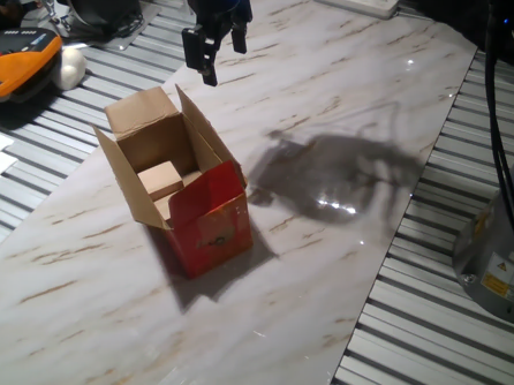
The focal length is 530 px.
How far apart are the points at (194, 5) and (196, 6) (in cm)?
0.4
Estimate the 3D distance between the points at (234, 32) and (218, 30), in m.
0.086
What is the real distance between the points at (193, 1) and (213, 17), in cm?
3.6
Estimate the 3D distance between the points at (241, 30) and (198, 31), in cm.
11.1
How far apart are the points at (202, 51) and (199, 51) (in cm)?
0.5
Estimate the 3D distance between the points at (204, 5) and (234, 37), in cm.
13.2
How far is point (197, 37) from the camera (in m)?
0.719
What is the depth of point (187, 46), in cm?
73.8
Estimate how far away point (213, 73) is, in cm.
78.8
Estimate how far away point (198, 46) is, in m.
0.729
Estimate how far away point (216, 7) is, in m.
0.717
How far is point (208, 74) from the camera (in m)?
0.782
